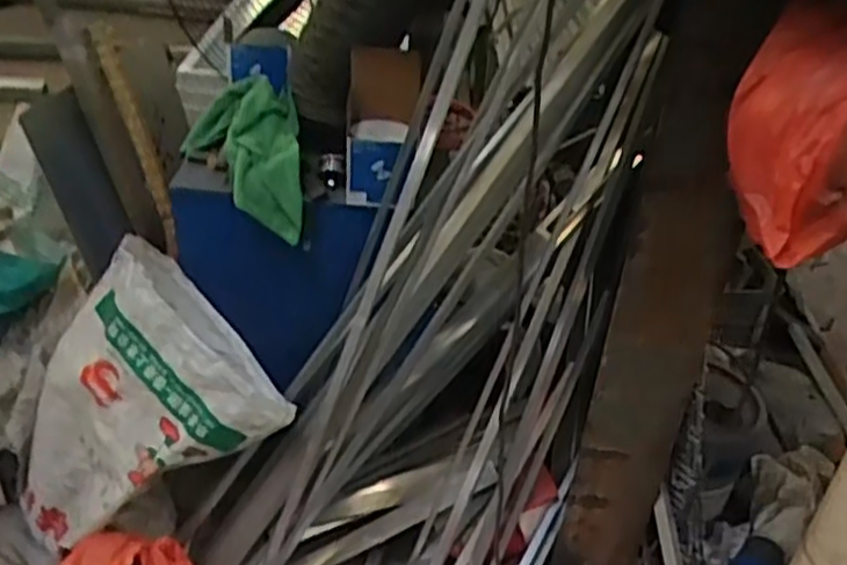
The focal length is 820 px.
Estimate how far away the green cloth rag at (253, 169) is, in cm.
153.5
